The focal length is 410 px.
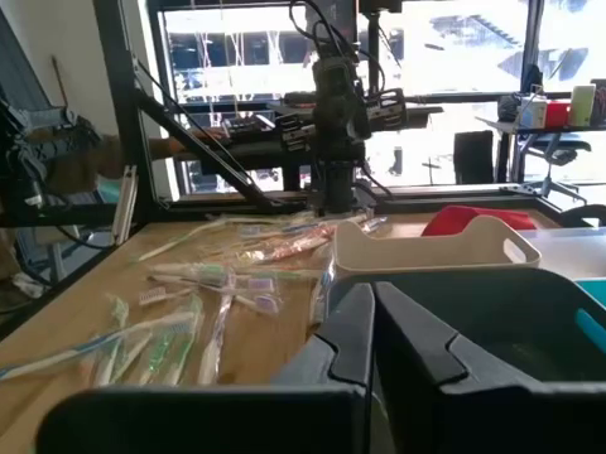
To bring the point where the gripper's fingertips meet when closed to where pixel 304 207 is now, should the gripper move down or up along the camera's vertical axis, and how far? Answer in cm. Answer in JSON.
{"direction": "up", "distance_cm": 5.4}

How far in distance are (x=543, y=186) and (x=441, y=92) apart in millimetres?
1163

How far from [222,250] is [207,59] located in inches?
128.93

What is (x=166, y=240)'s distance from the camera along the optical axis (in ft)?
2.245

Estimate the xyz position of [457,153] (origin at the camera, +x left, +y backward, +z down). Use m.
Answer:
(-1.227, -3.139, -0.586)

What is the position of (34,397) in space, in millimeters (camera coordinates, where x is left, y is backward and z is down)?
(218, -352, 140)

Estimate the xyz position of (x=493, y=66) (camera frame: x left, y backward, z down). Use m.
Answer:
(-1.609, -3.313, -1.365)

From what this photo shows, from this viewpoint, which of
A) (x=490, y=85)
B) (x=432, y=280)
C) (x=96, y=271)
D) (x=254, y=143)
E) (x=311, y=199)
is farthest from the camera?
(x=490, y=85)

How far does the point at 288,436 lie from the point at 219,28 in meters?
3.788

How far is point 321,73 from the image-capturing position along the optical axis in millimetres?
565

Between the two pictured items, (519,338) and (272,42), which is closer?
(519,338)

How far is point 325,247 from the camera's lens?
58.7 cm

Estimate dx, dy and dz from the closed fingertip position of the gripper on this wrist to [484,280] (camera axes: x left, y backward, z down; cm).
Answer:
(-13.9, -23.7, 2.9)

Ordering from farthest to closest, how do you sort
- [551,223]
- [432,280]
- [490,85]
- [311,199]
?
[490,85]
[311,199]
[551,223]
[432,280]

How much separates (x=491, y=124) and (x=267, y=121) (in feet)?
6.173

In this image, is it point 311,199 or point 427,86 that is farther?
point 427,86

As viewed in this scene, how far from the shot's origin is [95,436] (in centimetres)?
3.6

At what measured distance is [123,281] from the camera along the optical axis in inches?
21.58

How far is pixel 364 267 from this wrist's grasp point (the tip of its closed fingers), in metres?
0.390

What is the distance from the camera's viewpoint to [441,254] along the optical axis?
0.484 metres

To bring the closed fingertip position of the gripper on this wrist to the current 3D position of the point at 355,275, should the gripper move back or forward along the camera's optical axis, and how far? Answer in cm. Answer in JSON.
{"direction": "forward", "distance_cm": 24.3}

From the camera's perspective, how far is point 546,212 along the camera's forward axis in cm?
68.1

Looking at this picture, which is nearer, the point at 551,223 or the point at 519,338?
the point at 519,338

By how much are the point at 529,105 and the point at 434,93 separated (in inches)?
55.17

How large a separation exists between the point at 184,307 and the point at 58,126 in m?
0.562

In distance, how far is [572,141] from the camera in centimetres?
284.3

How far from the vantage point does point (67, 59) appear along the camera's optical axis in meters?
3.126
